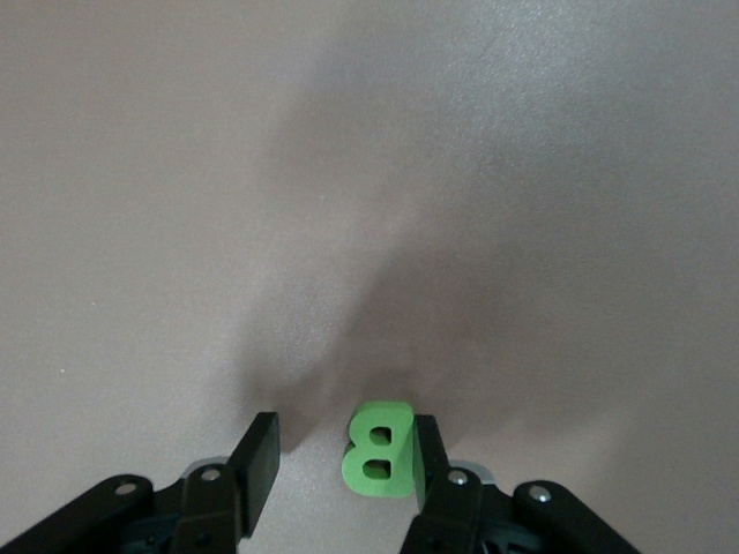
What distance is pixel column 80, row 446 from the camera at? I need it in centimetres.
16.6 cm
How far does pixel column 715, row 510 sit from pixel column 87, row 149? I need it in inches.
10.1 in
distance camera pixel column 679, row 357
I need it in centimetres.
15.3 cm
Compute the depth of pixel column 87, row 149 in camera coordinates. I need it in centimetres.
16.1 cm
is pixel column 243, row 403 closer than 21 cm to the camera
yep
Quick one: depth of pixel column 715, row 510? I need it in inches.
6.1 in
